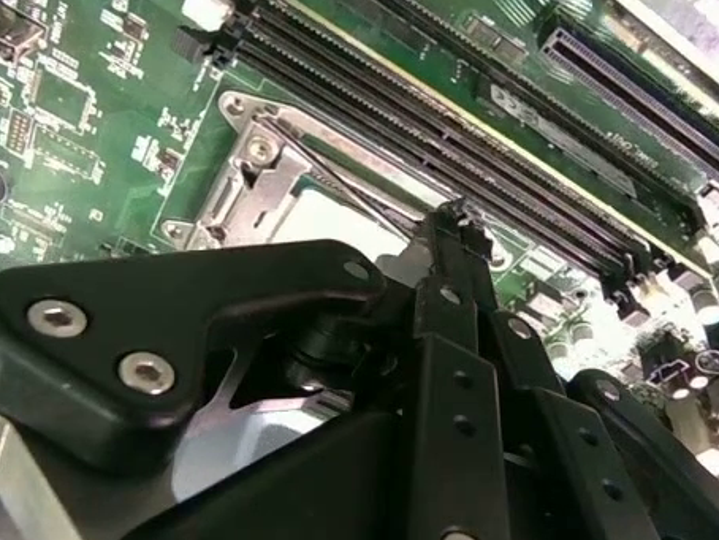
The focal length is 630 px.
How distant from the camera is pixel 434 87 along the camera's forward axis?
137mm

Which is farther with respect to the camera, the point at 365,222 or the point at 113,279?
the point at 365,222

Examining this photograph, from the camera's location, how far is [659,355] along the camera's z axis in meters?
0.215

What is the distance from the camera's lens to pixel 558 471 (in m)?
0.085

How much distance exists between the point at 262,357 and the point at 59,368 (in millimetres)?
42

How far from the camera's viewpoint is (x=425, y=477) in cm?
7.1

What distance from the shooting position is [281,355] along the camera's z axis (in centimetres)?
11.0

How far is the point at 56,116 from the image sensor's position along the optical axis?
0.648ft

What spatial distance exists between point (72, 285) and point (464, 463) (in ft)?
0.177

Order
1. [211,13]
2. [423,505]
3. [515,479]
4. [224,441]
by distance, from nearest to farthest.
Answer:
[423,505] → [515,479] → [211,13] → [224,441]

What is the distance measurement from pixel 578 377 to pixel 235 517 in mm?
78

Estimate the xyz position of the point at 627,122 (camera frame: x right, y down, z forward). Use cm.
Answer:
(7.3, -4.0, 16.7)

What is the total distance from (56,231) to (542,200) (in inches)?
6.62

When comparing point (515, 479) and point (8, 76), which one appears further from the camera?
point (8, 76)

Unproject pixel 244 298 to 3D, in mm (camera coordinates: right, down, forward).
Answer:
(-17, 4, 93)

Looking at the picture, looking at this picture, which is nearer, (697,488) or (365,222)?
(697,488)

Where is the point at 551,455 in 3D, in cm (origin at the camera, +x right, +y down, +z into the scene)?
(2.8, 2.7, 8.8)

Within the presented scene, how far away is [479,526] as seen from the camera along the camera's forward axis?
0.068 meters

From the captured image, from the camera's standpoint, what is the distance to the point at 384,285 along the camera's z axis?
0.377 ft

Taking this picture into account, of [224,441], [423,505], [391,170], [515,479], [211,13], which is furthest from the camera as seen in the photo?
[224,441]

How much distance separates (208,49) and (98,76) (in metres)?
0.046

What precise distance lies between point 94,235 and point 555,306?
16.2 cm

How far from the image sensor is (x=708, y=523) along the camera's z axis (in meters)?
0.090
